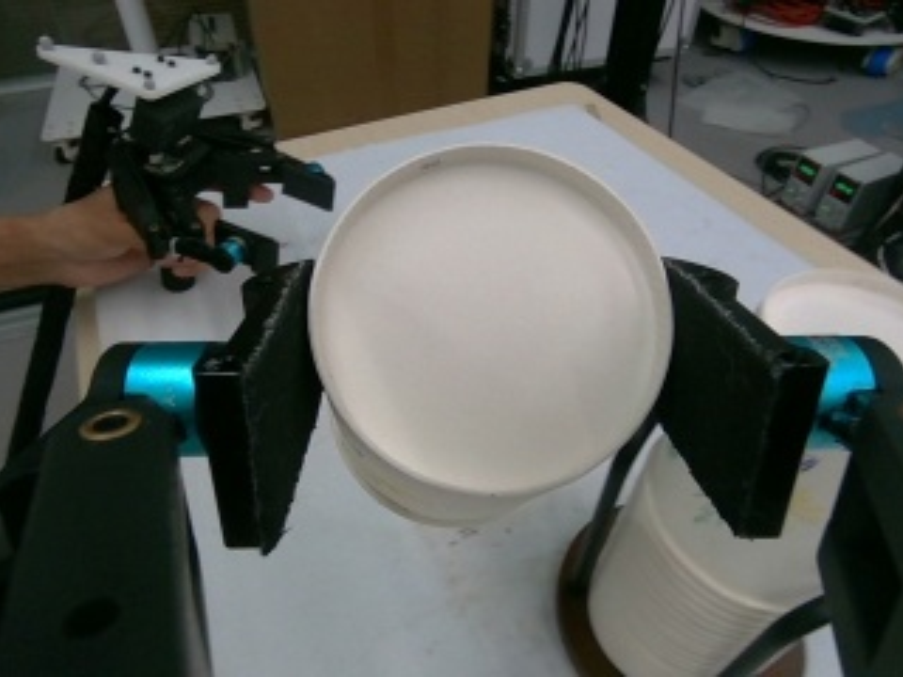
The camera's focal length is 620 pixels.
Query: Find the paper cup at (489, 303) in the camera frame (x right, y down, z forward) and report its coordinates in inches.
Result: 0.3, -0.2, 3.9
